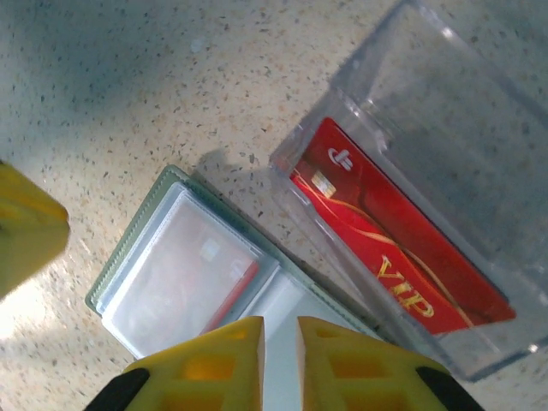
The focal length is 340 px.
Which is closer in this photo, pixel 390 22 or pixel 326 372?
pixel 326 372

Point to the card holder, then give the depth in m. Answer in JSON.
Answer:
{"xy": [171, 274], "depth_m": 0.178}

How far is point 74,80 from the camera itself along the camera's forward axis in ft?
0.69

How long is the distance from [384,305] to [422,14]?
13.5 cm

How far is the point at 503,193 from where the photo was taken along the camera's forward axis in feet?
0.47

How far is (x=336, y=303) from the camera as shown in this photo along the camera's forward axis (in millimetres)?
161

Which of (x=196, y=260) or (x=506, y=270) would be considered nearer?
(x=506, y=270)

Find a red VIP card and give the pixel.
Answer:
(385, 248)

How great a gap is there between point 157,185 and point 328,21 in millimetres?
123

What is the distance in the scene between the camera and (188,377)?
0.229 feet

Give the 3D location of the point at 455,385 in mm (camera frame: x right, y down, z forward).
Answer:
(31, 30, 57)

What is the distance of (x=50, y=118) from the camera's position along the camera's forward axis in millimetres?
218

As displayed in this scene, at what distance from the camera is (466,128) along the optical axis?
0.15 m

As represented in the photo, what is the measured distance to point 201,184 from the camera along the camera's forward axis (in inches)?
7.20

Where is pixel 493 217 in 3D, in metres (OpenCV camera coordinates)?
(0.095, 0.003, 0.144)

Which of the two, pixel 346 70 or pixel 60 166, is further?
pixel 60 166

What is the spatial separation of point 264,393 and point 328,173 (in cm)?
11.8

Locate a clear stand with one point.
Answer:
(428, 128)

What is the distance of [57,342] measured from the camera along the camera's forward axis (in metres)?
0.22

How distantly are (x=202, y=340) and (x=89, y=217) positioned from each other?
0.17m
